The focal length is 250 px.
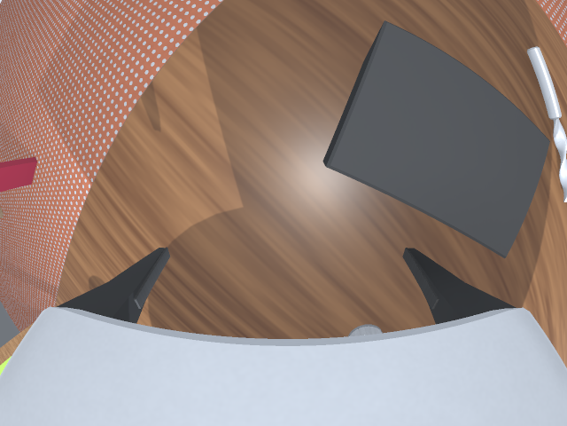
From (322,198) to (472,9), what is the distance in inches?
4.77

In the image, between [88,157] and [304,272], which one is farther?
[88,157]

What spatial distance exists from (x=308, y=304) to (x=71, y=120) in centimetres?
145.7

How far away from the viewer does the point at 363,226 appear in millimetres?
97

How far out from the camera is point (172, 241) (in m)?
0.11

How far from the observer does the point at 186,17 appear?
0.71 m

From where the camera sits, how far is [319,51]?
0.08 meters

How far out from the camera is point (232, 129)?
94mm

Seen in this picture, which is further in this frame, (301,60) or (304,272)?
(304,272)

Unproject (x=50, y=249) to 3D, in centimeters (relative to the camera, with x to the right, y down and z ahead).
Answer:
(-158.1, 25.0, 114.2)

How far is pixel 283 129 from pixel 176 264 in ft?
0.27

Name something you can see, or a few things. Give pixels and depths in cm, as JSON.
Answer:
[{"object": "box", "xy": [438, 140], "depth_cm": 5.2}]

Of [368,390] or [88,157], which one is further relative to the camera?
[88,157]

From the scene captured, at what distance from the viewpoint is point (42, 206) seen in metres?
1.06

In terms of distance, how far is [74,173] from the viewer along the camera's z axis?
0.96 meters

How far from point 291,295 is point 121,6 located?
1.43 metres

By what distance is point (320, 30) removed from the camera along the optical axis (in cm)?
7.9

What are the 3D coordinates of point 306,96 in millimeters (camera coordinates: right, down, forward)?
(9, -45, 87)
